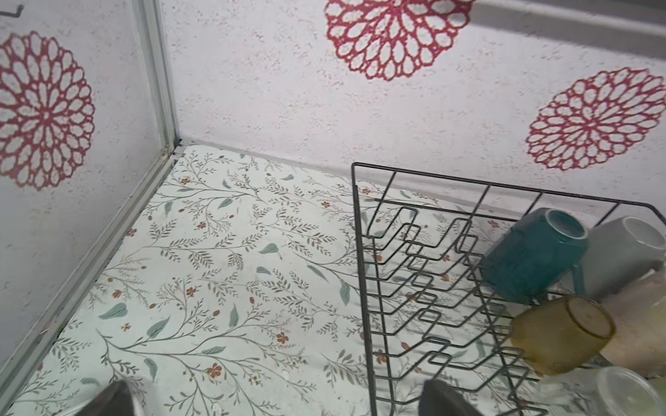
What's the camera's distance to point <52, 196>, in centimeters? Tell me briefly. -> The z-distance from the camera to point <52, 196> is 35 centimeters.
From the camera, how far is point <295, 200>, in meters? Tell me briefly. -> Seen from the camera, point <295, 200> lies at a depth of 0.54 meters.
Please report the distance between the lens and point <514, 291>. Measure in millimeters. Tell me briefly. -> Point <514, 291> lies at roughly 459 millimeters from the camera.
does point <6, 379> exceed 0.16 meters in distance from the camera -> Yes
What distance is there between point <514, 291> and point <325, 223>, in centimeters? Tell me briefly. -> distance from point <514, 291> to point <325, 223> is roughly 28 centimeters
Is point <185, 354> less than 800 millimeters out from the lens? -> Yes
